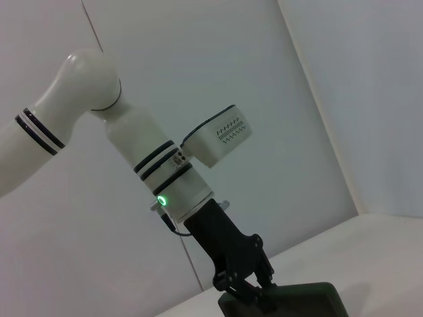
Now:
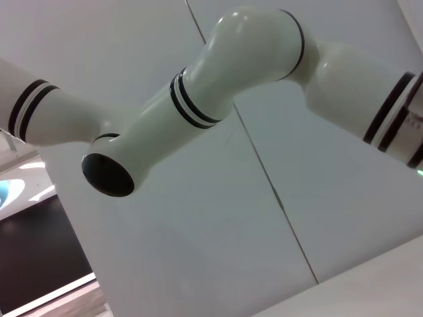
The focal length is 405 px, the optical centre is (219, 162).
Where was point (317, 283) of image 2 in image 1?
[202, 290]
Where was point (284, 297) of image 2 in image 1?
[170, 306]
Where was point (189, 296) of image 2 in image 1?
[70, 310]
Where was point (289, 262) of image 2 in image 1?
[176, 271]
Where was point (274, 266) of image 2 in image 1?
[162, 276]
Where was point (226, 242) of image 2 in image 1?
[113, 253]
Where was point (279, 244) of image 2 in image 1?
[168, 254]
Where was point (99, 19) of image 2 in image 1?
out of view
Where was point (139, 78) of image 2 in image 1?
[23, 77]
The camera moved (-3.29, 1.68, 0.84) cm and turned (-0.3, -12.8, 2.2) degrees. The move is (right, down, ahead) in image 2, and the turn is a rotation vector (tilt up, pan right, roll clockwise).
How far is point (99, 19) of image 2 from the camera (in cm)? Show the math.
Match in image 1: out of view, so can't triangulate
Estimated depth ≈ 82.1 cm
